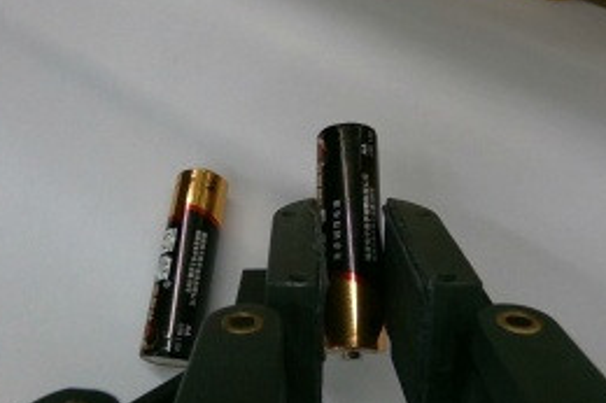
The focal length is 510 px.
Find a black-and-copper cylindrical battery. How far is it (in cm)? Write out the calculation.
Position in the image: (187, 252)
Opposite edges: (165, 364), (204, 170)
Size in the image = sqrt((204 - 165)**2 + (364 - 170)**2) = 198 px
Physical size ~ 5.0 cm
Depth = focal length * physical size / size in the image = 510 * 5.0 / 198 = 12.9 cm
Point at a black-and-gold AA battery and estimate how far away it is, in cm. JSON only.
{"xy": [346, 140], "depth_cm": 10.4}
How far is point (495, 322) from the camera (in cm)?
6.9
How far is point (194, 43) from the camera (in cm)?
16.9
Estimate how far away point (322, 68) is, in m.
0.162
